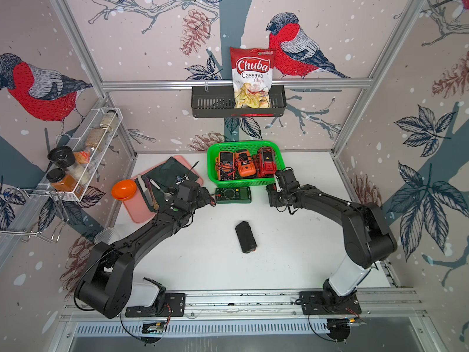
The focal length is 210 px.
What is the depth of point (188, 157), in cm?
122.6
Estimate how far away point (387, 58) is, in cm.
84.9
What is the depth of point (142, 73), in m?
0.928
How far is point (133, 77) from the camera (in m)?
0.934
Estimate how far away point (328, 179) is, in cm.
111.6
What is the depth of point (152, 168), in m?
1.156
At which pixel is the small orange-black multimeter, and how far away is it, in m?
(225, 161), 1.068 m
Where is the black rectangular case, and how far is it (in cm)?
(248, 243), 87.0 cm
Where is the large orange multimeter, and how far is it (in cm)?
(246, 166), 104.7 cm
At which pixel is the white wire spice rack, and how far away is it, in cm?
(79, 157), 69.5 cm
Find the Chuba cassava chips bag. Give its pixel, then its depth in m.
(252, 68), 0.828 m
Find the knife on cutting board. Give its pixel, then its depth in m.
(145, 184), 1.082 m
